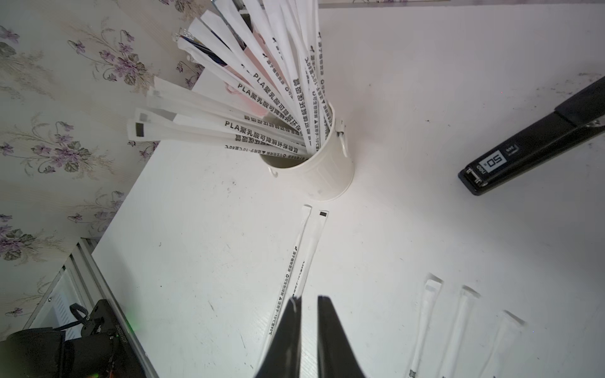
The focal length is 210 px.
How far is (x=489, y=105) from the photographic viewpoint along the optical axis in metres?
0.27

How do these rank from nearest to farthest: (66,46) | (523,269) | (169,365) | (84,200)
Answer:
1. (523,269)
2. (169,365)
3. (66,46)
4. (84,200)

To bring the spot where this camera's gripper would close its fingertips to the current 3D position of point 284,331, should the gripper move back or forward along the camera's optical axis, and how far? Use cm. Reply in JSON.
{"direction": "back", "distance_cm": 2.2}

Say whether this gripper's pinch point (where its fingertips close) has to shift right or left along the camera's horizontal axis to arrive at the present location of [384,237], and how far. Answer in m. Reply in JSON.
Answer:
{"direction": "right", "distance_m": 0.101}

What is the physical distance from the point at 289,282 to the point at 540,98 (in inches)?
14.88

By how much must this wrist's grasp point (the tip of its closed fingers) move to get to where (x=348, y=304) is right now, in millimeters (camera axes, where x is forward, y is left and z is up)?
(167, -53, -85)

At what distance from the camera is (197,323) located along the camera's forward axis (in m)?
0.34

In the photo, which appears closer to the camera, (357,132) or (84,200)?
(357,132)

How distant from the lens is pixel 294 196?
33.9cm

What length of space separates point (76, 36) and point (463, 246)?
2.472 ft

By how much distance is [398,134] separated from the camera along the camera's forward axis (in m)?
0.30

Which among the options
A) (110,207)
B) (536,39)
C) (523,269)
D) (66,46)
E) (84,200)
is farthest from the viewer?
(110,207)

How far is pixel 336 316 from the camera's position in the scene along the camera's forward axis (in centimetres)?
8.2

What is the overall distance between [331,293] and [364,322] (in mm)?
48

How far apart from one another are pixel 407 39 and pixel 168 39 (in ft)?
1.89

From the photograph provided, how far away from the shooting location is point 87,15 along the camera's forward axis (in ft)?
1.42

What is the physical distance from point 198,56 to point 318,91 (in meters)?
0.12

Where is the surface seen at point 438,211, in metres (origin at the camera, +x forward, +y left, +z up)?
(0.256, -0.162, -0.027)

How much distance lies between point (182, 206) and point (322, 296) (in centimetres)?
33.1

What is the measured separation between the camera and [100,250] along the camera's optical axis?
49.5cm

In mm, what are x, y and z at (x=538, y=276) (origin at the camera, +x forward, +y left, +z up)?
(206, -227, -81)

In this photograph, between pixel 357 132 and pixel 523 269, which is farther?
pixel 357 132

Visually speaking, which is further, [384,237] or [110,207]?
[110,207]

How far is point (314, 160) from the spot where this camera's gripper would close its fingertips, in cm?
14.3

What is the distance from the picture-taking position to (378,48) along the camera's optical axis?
1.204 ft

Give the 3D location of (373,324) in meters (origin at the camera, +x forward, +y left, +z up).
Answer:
(0.246, -0.080, -0.149)

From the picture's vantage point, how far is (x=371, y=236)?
277mm
